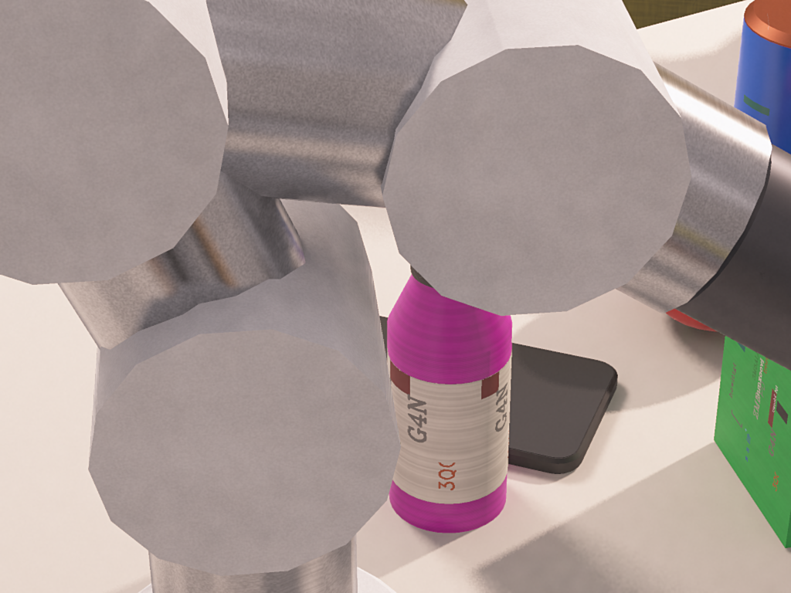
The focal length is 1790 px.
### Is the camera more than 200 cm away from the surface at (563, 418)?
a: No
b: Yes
a

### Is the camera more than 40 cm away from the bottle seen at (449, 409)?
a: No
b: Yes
b

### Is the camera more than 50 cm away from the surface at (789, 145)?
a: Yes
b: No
a

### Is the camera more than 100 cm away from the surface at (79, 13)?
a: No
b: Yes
a

